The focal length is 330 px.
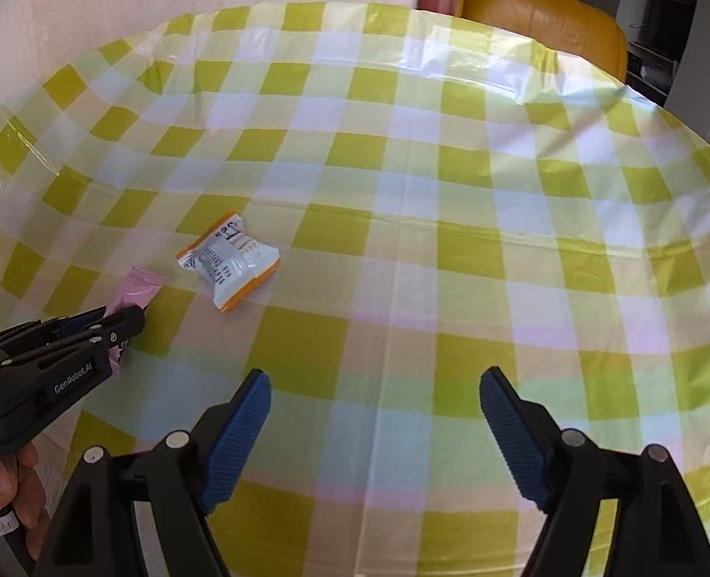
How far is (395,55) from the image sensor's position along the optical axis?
0.337 m

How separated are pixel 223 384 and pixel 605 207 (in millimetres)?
375

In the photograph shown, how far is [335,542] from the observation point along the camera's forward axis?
128mm

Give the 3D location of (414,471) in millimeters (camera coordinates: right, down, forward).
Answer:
(31, 98, 152)

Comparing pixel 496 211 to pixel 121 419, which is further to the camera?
pixel 496 211

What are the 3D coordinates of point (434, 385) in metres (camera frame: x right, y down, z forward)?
(0.047, 0.058, 0.184)

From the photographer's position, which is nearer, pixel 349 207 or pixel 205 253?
pixel 205 253

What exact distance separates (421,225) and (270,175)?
15.6 centimetres

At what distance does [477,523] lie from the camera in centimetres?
13.2

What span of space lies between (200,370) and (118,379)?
2.60 inches

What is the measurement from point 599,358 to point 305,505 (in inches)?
8.79

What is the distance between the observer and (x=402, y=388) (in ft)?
0.598

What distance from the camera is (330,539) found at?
5.06 inches

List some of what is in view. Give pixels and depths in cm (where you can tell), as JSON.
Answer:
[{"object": "yellow-green checked plastic cloth", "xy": [431, 259], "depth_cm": 24.5}, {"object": "yellow chair", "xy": [540, 9]}]

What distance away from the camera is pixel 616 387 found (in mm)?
176

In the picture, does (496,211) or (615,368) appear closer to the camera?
(615,368)

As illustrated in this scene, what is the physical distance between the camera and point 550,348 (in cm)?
19.9

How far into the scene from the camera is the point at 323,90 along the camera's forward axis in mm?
345
